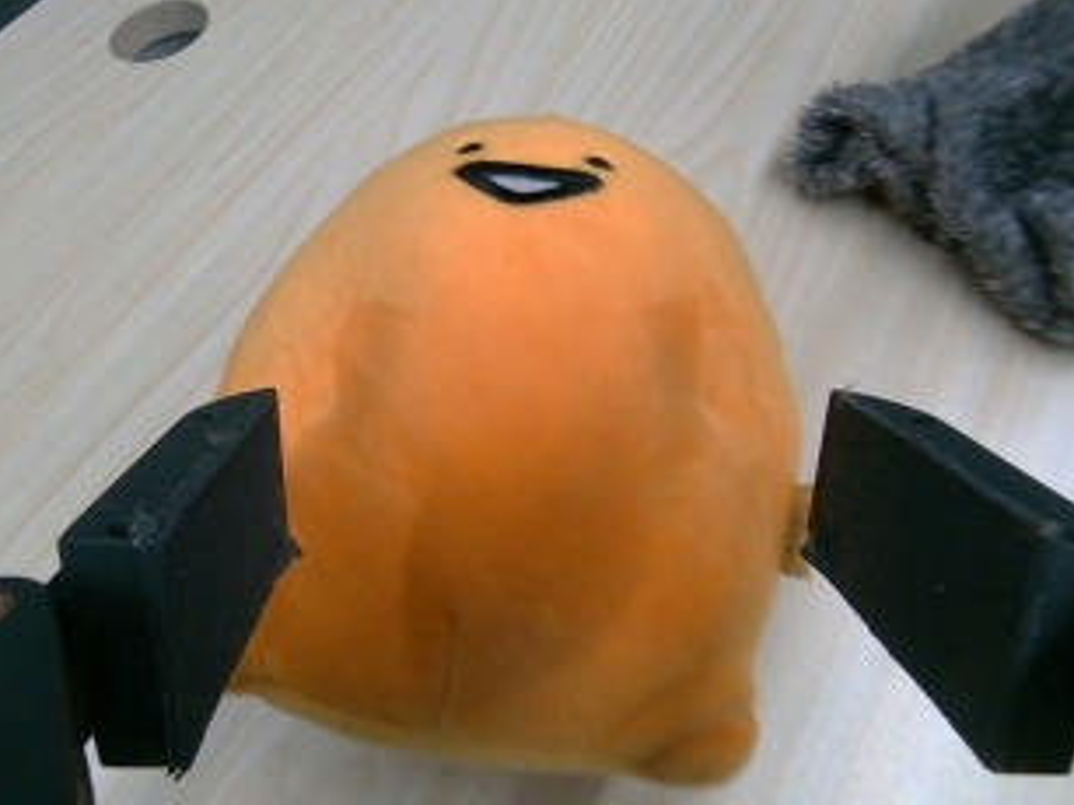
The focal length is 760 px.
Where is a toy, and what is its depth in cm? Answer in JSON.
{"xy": [530, 453], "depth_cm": 10.8}
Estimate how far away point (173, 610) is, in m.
0.069
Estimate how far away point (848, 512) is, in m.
0.094
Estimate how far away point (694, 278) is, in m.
0.135
